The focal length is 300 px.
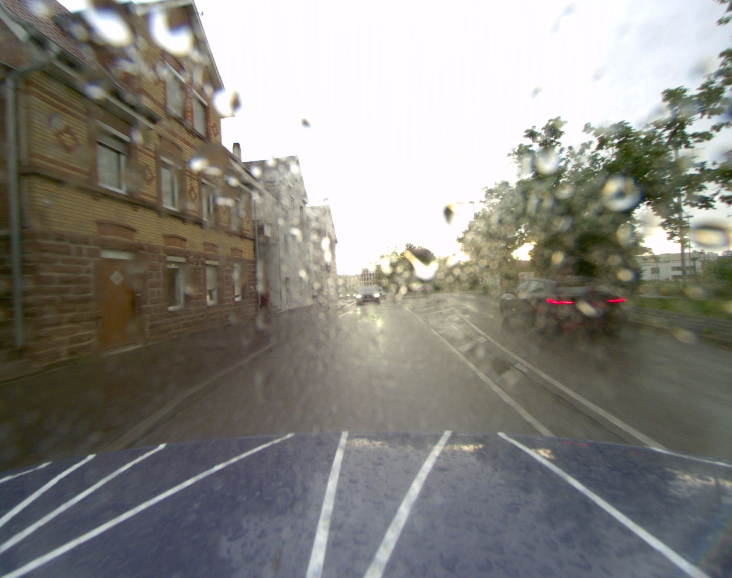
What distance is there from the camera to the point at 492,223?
86.8 feet

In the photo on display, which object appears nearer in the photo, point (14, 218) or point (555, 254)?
point (14, 218)

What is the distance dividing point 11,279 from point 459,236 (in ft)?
98.7

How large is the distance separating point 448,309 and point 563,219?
6.27 metres

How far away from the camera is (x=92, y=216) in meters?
6.00

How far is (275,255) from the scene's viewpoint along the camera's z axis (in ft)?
55.1

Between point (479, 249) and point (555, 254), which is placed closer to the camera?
point (555, 254)

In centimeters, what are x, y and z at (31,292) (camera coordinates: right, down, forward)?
(-579, 7, 485)

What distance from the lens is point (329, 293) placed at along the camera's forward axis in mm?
29592

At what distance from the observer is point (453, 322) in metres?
11.3

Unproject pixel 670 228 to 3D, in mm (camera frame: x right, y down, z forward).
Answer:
(9926, -2006, 10684)

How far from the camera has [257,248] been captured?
1371 cm

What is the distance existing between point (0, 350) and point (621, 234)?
17410mm

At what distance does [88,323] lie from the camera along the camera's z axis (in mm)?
5830

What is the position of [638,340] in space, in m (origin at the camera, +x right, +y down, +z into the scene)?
(5.35, 1.00, 6.45)

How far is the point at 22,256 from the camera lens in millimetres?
4799

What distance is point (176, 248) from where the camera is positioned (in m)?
8.58

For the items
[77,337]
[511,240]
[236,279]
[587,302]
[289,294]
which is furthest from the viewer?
[511,240]

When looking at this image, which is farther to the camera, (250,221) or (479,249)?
(479,249)

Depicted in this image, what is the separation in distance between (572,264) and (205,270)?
53.0 ft

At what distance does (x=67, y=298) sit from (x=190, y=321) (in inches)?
145

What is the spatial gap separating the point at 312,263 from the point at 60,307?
65.2 feet

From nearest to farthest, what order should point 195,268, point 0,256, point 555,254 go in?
point 0,256
point 195,268
point 555,254
